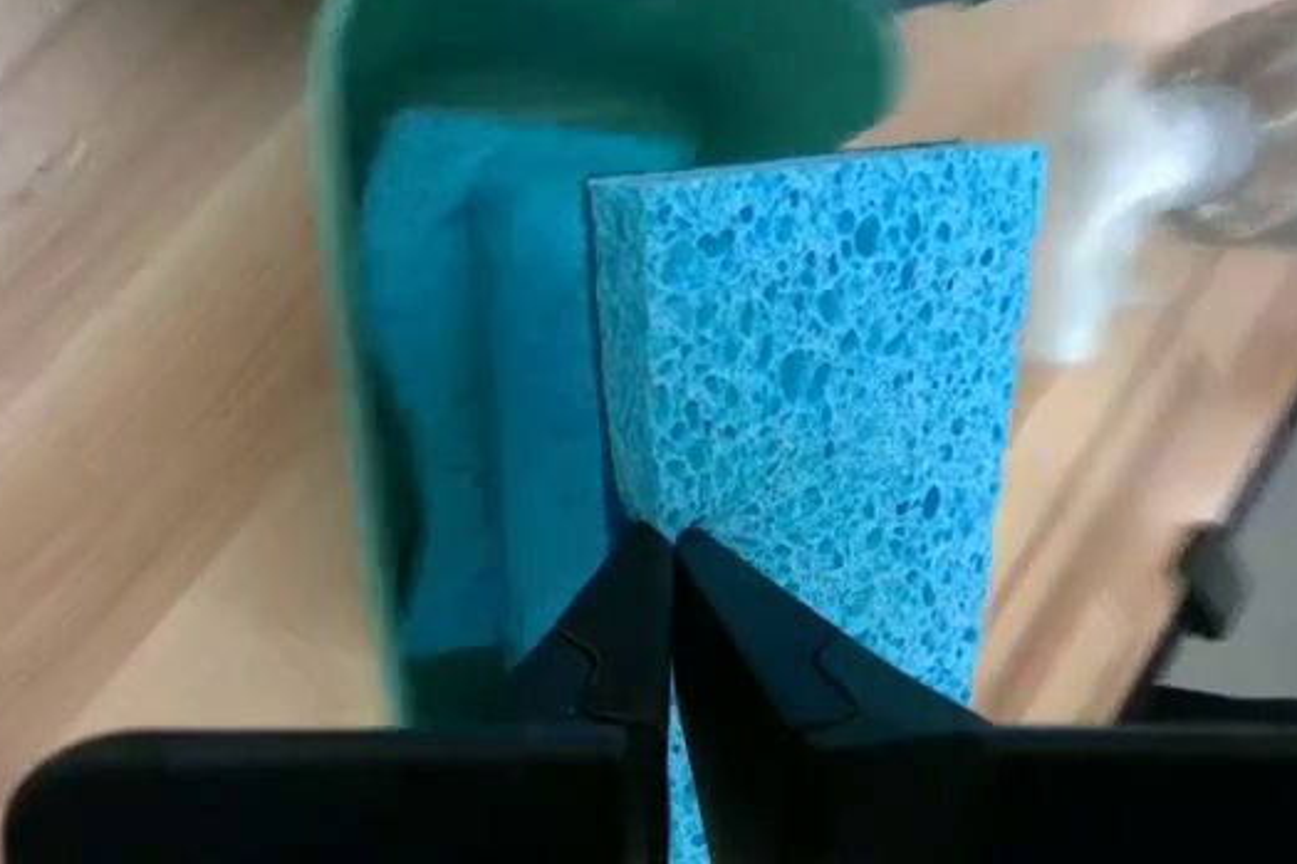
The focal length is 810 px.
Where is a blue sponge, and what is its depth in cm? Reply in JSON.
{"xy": [813, 278], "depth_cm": 10.1}
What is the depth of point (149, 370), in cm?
14.4
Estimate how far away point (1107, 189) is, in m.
0.200
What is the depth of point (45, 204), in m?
0.133
